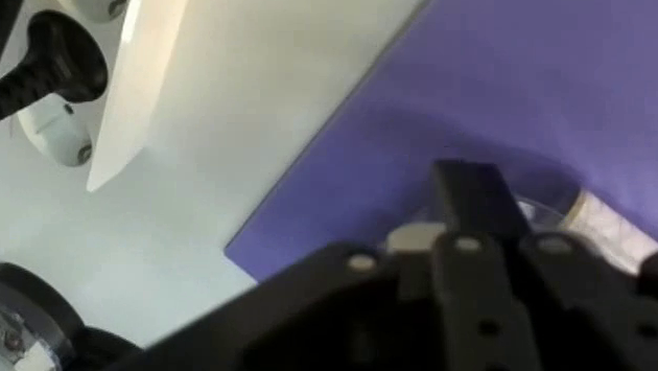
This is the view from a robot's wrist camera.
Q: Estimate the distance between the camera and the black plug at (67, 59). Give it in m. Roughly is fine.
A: 0.29
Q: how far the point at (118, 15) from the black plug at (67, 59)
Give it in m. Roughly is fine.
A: 0.03
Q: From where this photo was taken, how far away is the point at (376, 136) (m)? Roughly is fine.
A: 0.31
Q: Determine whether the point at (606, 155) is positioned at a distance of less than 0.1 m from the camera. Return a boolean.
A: False
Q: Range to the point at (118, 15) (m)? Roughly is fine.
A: 0.28
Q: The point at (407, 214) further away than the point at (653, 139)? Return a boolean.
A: True
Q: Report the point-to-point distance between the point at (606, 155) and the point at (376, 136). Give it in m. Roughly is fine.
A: 0.09
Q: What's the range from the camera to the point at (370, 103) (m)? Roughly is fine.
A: 0.30
